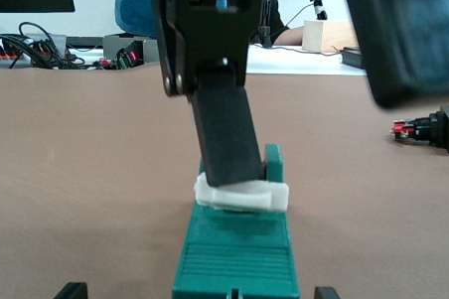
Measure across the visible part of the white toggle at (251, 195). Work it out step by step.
Actual size ~ 4.2 cm
Endpoints: (193, 188), (287, 200)
Size in the image = sqrt((287 - 193)**2 + (200 - 188)**2) = 95 px
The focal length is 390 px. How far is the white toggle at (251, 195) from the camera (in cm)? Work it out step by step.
Depth = focal length * actual size / size in the image = 390 * 4.2 / 95 = 17.2 cm
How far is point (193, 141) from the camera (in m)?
0.35
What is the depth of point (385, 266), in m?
0.19
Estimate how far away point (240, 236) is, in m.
0.16
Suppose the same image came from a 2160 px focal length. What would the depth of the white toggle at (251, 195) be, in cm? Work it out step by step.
Depth = focal length * actual size / size in the image = 2160 * 4.2 / 95 = 95.5 cm
